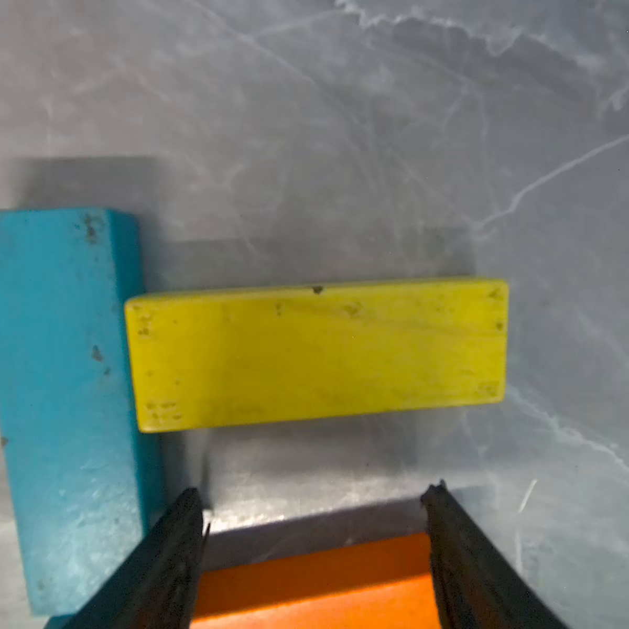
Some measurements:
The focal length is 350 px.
Operator: In a straight line, how far is the orange side block at column 367, row 584 from the fingertips (cm)?
Robot: 2.5 cm
Operator: How far left or right of the fingertips is the yellow block at column 297, row 352 (cm)?
Robot: left: 0.5 cm
Operator: To aim at the yellow block at column 297, row 352, must I shift up or down in what my camera sees?
Robot: up
Operator: How far must I push the gripper forward so the fingertips line up with the yellow block at column 297, row 352 (cm)?
Robot: 0.7 cm
